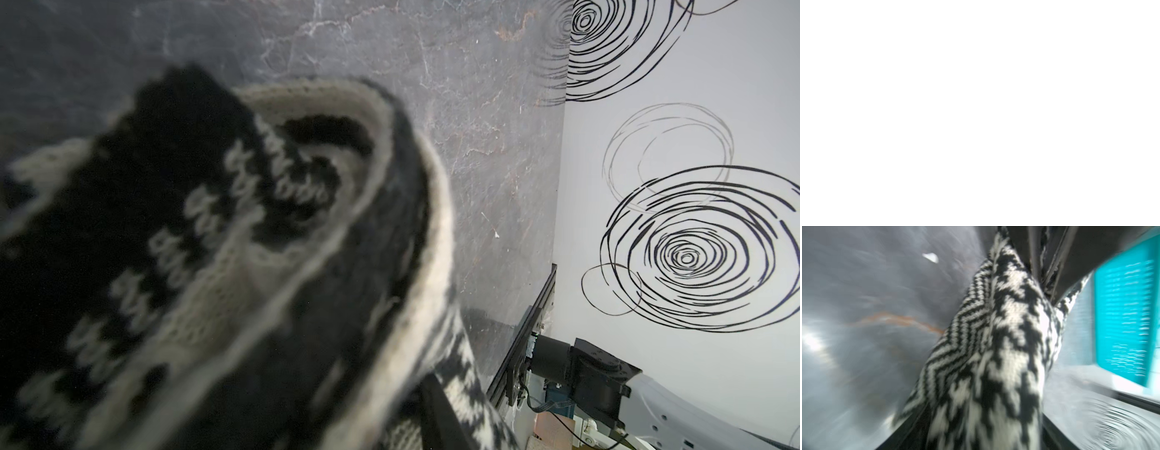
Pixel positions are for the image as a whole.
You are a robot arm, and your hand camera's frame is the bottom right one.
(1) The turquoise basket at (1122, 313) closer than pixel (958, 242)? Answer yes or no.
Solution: No
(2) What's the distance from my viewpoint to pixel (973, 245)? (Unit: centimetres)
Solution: 13.3 cm
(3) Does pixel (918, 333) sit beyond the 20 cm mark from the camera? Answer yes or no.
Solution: No
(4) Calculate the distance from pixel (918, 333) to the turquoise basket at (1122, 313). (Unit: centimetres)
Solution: 46.1 cm
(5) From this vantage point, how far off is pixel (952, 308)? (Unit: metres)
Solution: 0.126 m
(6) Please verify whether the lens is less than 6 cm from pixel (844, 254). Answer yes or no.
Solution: No
